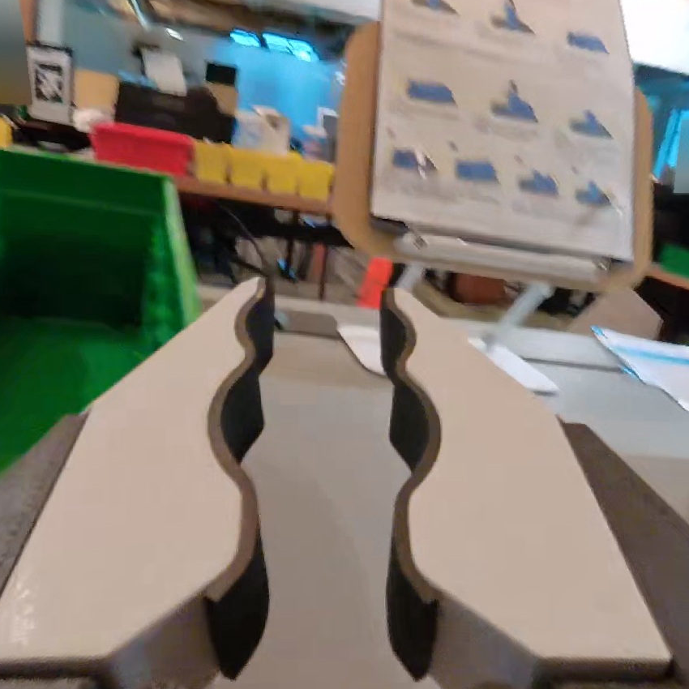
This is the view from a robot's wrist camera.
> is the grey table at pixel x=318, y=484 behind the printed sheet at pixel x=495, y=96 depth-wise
nope
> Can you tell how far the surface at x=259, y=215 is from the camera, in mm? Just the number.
2104
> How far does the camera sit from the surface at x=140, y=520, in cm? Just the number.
7.8
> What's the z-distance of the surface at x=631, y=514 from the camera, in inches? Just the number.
3.1
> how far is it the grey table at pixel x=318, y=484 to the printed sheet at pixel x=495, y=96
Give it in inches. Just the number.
17.5
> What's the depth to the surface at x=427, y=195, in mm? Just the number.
620
